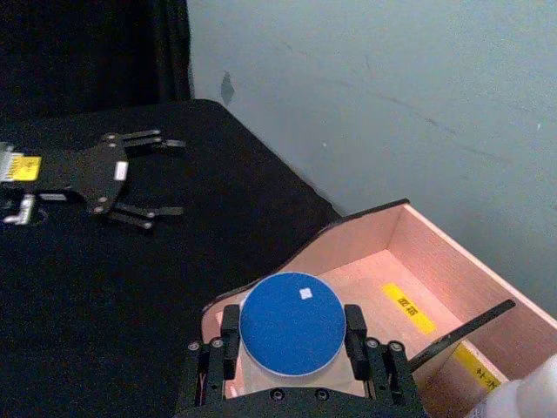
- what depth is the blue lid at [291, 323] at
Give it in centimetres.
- 15.0 cm
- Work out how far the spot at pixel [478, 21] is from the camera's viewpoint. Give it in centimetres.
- 27.4 cm
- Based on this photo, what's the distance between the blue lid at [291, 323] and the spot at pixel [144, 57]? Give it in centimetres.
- 85.5 cm
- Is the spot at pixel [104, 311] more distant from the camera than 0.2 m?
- yep
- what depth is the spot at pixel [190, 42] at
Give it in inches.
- 33.2 in
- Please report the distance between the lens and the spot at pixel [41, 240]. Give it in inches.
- 16.4 in
